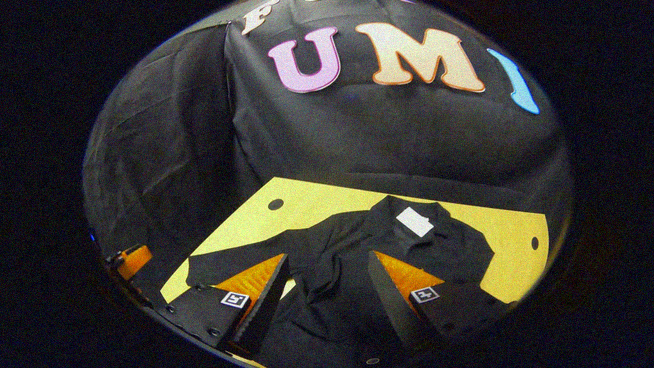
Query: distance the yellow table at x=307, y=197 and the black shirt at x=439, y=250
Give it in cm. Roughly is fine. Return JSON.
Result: {"result_cm": 40}
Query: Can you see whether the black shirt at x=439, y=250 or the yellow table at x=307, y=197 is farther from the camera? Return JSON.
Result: {"result": "yellow table"}
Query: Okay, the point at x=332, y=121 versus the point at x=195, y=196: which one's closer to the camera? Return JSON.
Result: {"result": "point at x=332, y=121"}
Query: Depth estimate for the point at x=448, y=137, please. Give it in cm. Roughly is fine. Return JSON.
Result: {"result_cm": 38}
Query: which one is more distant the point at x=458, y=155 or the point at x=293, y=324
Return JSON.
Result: {"result": "point at x=458, y=155"}
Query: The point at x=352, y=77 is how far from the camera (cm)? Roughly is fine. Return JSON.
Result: {"result_cm": 38}
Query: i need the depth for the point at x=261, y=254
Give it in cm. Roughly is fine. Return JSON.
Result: {"result_cm": 35}
